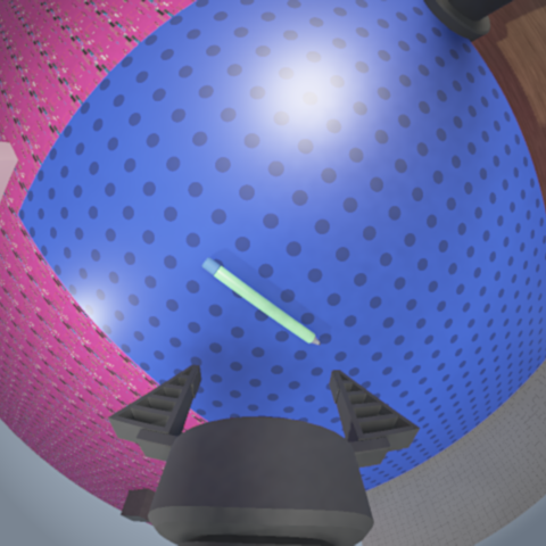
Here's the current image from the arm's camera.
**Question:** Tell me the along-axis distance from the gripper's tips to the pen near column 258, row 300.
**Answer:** 9.2 cm along the approach axis.

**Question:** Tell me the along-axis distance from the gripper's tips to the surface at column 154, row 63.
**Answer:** 9.0 cm along the approach axis.

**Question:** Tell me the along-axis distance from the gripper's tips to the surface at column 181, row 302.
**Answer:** 10.2 cm along the approach axis.

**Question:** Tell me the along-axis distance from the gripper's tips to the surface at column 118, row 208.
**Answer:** 9.7 cm along the approach axis.

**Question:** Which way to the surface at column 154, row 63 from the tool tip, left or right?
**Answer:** Left, that's it.

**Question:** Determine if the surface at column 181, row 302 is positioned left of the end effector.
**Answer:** Yes

